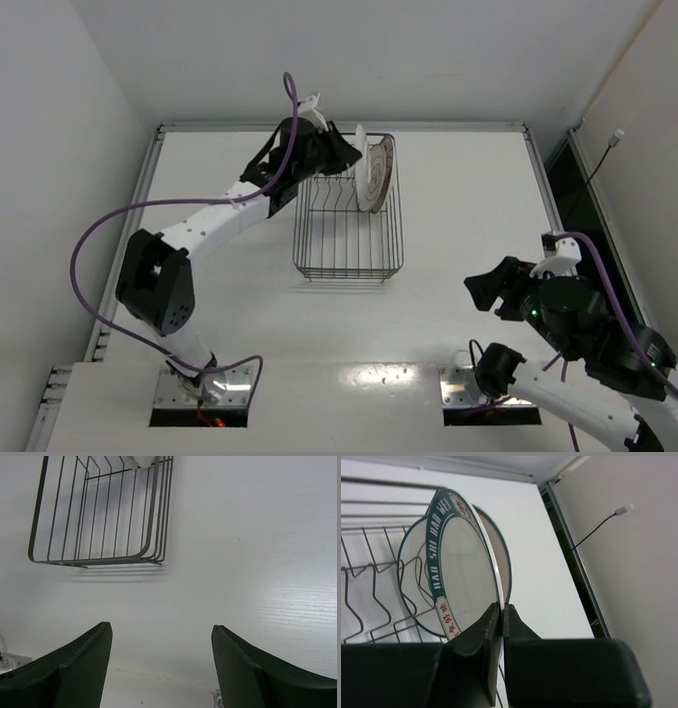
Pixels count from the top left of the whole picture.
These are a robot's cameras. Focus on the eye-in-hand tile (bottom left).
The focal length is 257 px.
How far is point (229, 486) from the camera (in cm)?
43.0
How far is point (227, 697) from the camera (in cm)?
11.6
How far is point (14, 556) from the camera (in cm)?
65.4
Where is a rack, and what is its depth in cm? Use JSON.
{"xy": [101, 512], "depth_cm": 54.2}
